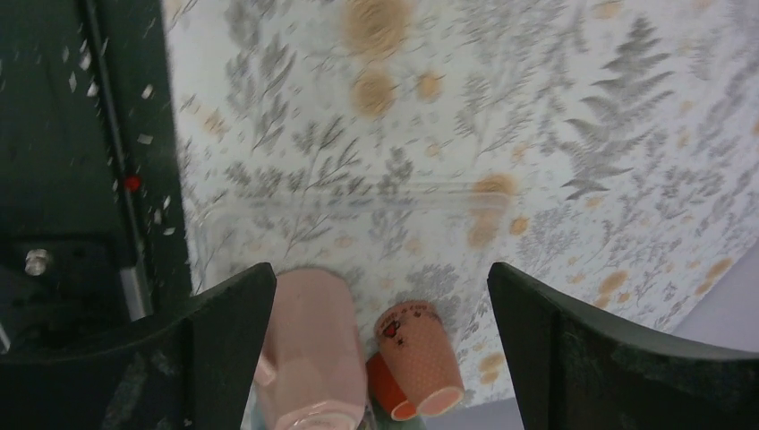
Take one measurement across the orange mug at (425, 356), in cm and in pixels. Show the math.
Physical size ≈ 6.0 cm
Opposite edges: (390, 370), (451, 347)
Size in pixels = √((451 - 390)² + (370 - 347)²) = 65 px
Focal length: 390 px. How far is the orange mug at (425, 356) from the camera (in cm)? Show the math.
Distance from the camera = focal length · physical size / size in pixels = 390 · 6.0 / 65 = 36.0 cm
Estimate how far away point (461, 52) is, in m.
0.246
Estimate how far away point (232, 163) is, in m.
0.246
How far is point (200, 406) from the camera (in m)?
0.089
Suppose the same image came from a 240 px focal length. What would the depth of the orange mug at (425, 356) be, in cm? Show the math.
Distance from the camera = focal length · physical size / size in pixels = 240 · 6.0 / 65 = 22.2 cm
